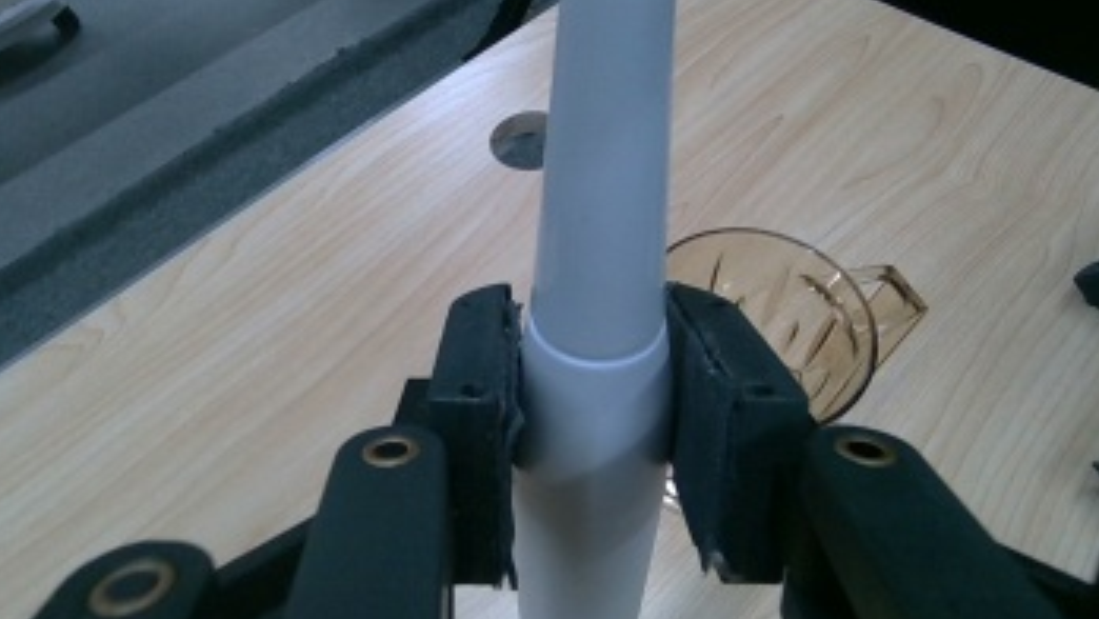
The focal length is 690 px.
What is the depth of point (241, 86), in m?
1.410
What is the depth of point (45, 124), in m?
1.395
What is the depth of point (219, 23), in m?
1.540
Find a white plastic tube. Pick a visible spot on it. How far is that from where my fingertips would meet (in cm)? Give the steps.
Where the fingertips would meet: pixel (576, 349), depth ≈ 11.4 cm
White plastic tube: pixel (588, 478), depth ≈ 9.4 cm
Forward = object depth − fingertip depth = 9.4 − 11.4 = -2.0 cm
Right of the fingertips ≈ 0.0 cm
Down from the fingertips ≈ 1.7 cm
Distance = √(forward² + right² + down²) = √((-2.0)² + 0.0² + 1.7²) = 2.6 cm
